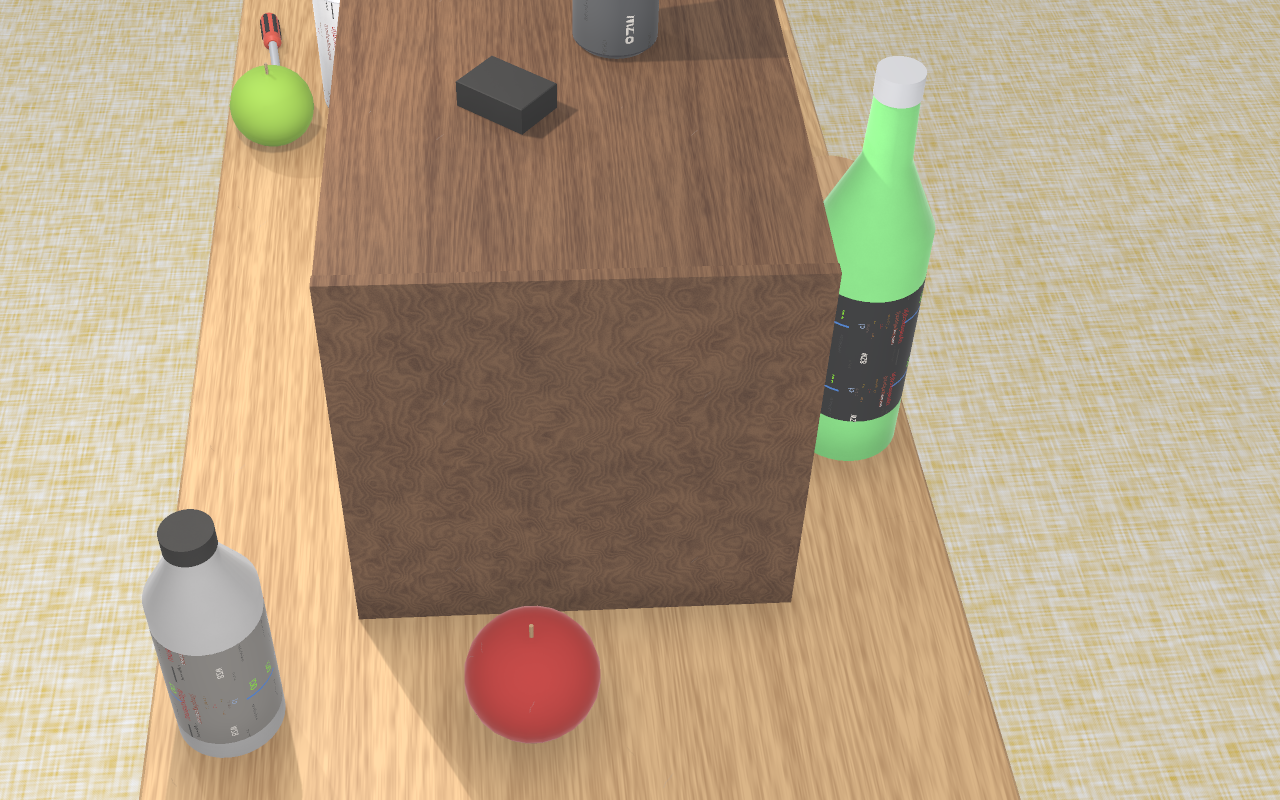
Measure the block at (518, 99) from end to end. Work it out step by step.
Physical size ≈ 5.4 cm
Edges: (464, 75), (549, 113)
Size in pixels = √((549 - 464)² + (113 - 75)²) = 93 px
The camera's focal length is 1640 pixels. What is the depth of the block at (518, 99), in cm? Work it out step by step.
Distance from the camera = focal length · physical size / size in pixels = 1640 · 5.4 / 93 = 95.2 cm
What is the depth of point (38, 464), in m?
2.054
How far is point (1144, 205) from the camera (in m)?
2.494
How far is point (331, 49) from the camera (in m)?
1.381
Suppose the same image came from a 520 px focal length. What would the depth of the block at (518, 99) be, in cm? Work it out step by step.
Distance from the camera = focal length · physical size / size in pixels = 520 · 5.4 / 93 = 30.2 cm
